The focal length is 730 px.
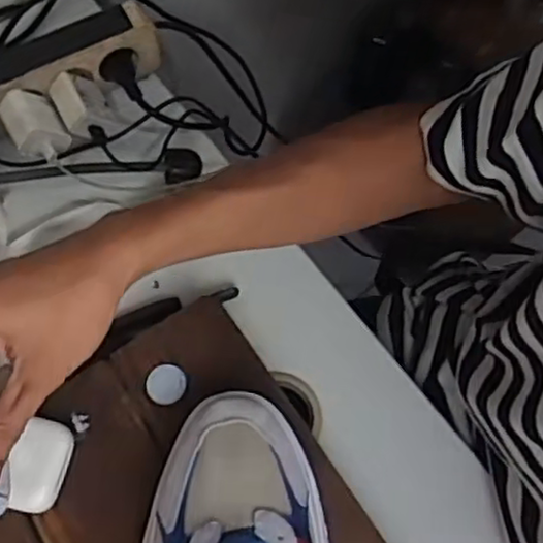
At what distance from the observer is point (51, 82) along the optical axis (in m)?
0.607

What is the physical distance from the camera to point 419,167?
0.475 meters

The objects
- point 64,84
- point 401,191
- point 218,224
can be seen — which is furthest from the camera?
point 64,84

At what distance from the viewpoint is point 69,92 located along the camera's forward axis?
591mm

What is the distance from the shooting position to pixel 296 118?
4.288 ft

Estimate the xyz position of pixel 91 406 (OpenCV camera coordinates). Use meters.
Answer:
(-0.124, 0.093, 0.514)

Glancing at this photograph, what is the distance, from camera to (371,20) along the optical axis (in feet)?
3.732

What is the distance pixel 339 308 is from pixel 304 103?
775 mm

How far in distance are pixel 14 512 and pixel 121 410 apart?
0.296 ft

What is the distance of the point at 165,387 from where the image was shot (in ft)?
1.682

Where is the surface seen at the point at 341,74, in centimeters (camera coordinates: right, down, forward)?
(11.9, -33.6, 123.6)

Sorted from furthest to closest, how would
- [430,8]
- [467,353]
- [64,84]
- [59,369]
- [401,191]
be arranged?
[430,8] > [64,84] > [467,353] > [401,191] > [59,369]

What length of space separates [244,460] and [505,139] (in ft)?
0.781

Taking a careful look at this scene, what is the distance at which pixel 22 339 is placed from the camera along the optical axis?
0.373m

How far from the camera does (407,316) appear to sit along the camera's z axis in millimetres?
670

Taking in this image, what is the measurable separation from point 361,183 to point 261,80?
2.698ft

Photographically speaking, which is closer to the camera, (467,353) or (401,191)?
(401,191)

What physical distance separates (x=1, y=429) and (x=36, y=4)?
1.510 feet

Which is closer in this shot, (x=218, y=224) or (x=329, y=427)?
(x=218, y=224)

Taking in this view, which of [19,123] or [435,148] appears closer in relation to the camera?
[435,148]

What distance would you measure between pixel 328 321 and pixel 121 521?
0.211 meters

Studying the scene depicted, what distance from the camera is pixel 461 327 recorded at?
0.594 meters

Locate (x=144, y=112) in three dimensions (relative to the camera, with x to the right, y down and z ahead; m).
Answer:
(-0.111, -0.139, 0.633)
